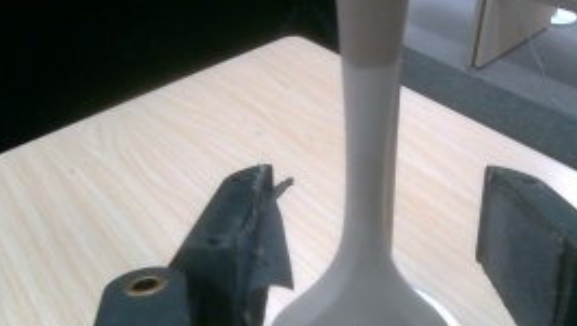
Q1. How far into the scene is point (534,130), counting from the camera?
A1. 164.5 centimetres or so.

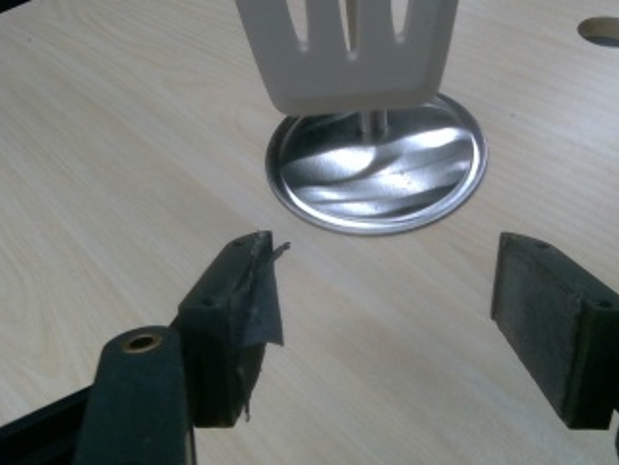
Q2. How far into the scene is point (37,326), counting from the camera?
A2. 24.4 centimetres or so.

